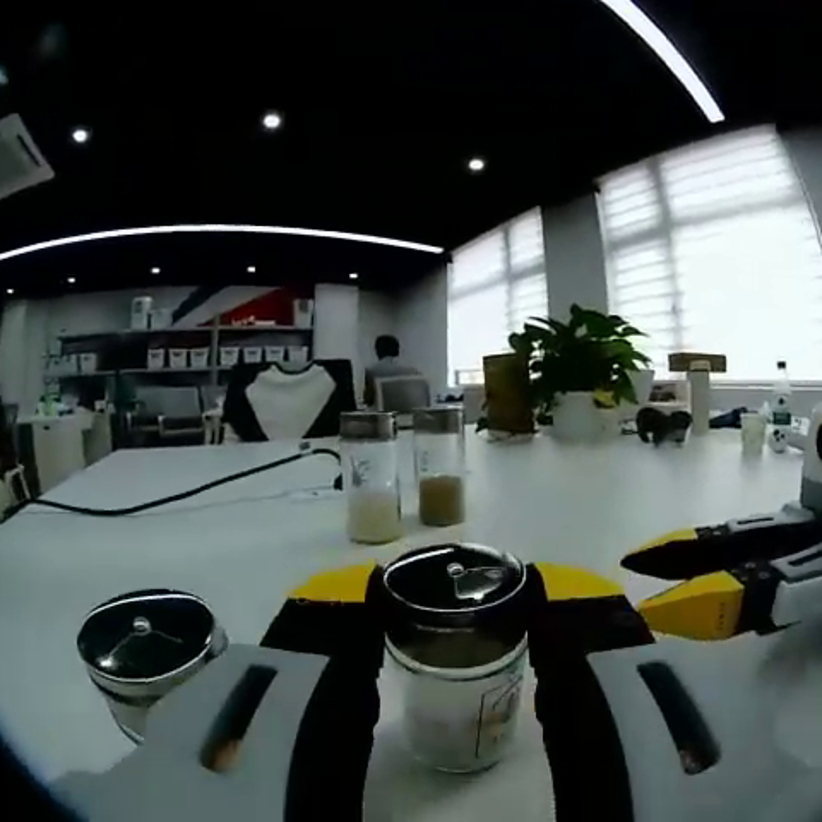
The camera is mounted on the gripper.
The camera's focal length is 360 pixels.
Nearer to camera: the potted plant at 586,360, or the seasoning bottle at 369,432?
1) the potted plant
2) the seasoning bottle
2
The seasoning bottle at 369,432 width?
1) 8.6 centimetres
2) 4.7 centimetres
2
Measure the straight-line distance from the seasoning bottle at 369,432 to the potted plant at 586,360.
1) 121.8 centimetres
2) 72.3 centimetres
2
